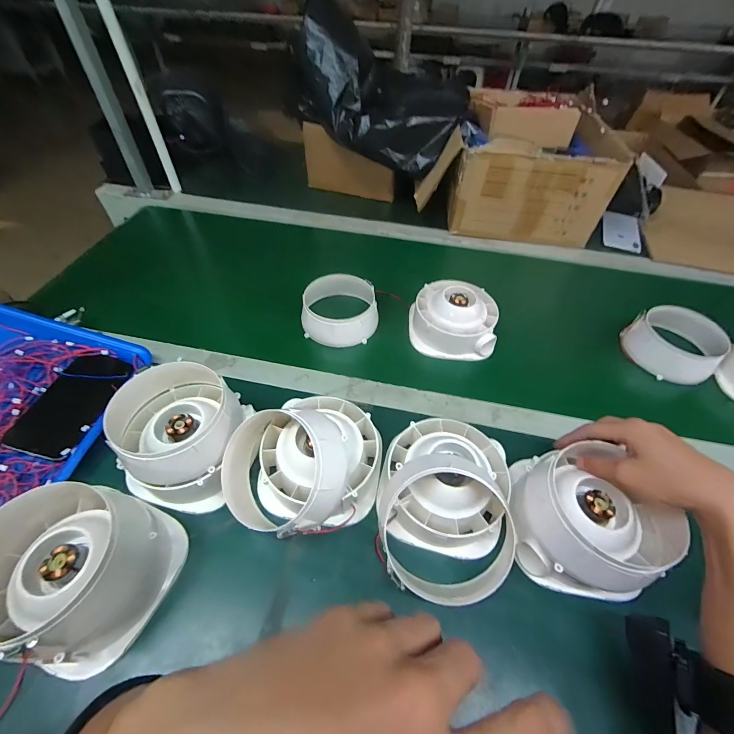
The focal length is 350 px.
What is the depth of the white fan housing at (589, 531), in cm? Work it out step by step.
Endpoints: (513, 521), (689, 521)
True size ~ 17.5 cm
Size in the image = 689 - 513 = 176 px
Distance = focal length * true size / size in the image = 350 * 17.5 / 176 = 34.8 cm
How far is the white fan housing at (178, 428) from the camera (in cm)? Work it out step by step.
Endpoints: (180, 360), (180, 512)
True size ~ 17.3 cm
Size in the image = 512 - 360 = 152 px
Distance = focal length * true size / size in the image = 350 * 17.3 / 152 = 39.8 cm
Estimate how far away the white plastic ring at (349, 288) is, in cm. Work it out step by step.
Endpoints: (301, 313), (378, 313)
True size ~ 12.4 cm
Size in the image = 378 - 301 = 77 px
Distance = focal length * true size / size in the image = 350 * 12.4 / 77 = 56.4 cm
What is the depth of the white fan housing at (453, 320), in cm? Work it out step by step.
Endpoints: (408, 320), (498, 320)
True size ~ 14.6 cm
Size in the image = 498 - 408 = 90 px
Distance = focal length * true size / size in the image = 350 * 14.6 / 90 = 56.8 cm
